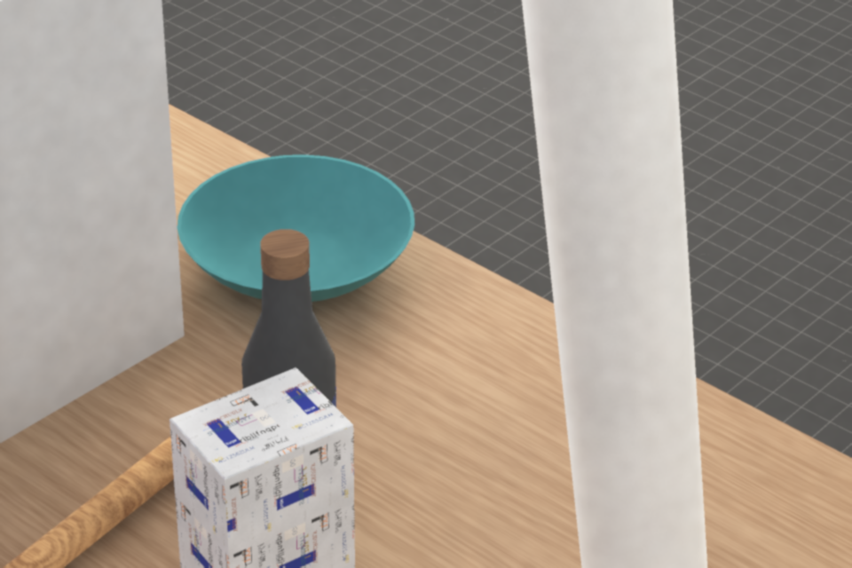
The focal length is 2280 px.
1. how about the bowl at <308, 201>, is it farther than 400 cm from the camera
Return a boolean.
false
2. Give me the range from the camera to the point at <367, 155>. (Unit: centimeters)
309 cm
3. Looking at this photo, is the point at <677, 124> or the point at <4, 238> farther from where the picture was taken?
the point at <4, 238>
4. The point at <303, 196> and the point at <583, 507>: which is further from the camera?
the point at <303, 196>
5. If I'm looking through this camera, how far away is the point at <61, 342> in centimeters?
160 cm
